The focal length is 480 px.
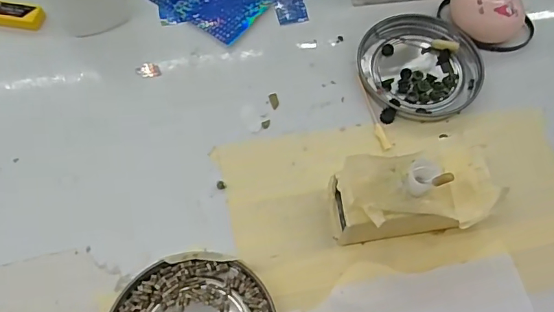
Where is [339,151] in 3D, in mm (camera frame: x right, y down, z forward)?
(37, -3, 282)

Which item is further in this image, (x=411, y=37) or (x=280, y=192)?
(x=411, y=37)

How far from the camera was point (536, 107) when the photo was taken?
0.291 meters

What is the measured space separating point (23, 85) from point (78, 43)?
0.138 ft

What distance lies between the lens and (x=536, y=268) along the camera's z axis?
249 mm

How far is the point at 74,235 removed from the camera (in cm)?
26.7

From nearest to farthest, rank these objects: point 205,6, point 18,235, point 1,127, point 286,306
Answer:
point 286,306 < point 18,235 < point 1,127 < point 205,6

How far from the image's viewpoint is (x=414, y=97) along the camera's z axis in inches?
11.67

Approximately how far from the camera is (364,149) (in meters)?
0.282

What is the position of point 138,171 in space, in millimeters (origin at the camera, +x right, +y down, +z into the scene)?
(-78, 9, 283)

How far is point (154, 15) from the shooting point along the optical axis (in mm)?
333

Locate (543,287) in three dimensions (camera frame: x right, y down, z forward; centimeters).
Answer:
(14.0, 6.9, 24.4)

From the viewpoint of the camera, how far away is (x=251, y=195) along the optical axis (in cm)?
27.1

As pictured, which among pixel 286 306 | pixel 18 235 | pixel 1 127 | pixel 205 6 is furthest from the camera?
pixel 205 6

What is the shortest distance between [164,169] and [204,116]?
4.0cm

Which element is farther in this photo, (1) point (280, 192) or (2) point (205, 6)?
(2) point (205, 6)

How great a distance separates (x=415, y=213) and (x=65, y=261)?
18.0 cm

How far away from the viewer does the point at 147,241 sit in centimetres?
26.4

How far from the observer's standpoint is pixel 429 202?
23.3 cm

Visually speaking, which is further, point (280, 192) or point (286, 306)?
point (280, 192)

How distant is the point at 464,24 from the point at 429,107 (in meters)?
0.064

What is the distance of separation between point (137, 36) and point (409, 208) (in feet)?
0.691

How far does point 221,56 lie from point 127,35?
0.066 metres
